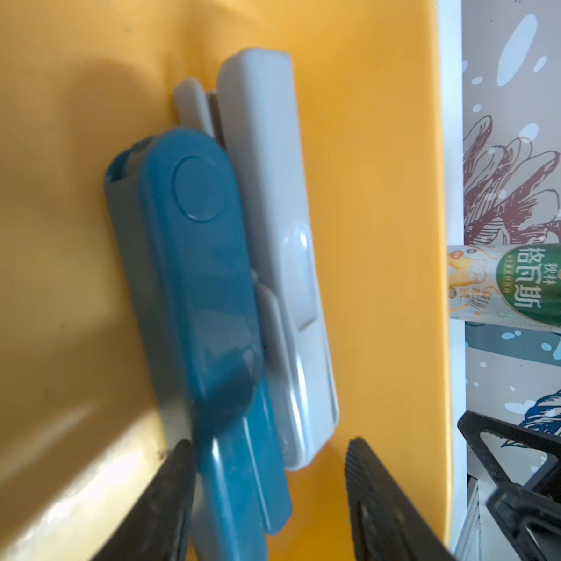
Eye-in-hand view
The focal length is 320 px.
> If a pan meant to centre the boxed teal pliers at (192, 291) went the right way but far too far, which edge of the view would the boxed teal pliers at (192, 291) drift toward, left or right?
right
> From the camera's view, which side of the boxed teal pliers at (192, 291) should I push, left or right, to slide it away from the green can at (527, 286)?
right
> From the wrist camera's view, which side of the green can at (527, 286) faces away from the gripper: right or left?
right
